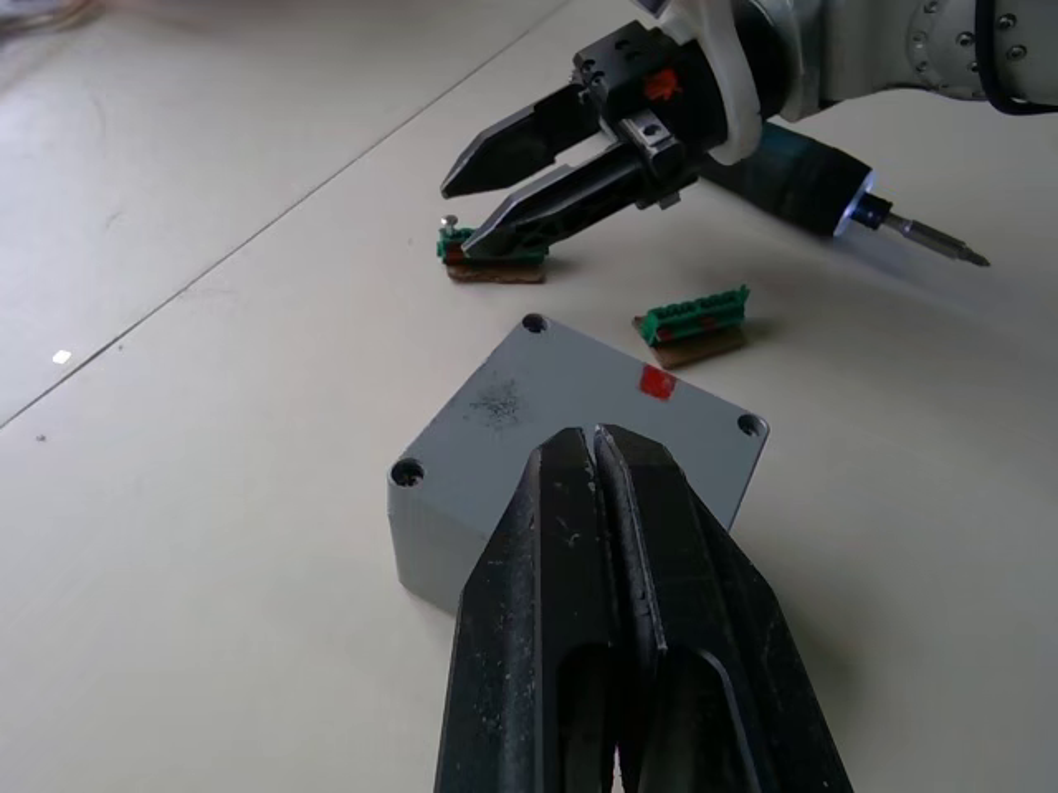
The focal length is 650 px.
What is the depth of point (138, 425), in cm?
22.0
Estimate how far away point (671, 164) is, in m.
0.23
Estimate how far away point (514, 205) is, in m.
0.25
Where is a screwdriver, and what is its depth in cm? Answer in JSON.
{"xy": [802, 180], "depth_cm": 31.4}
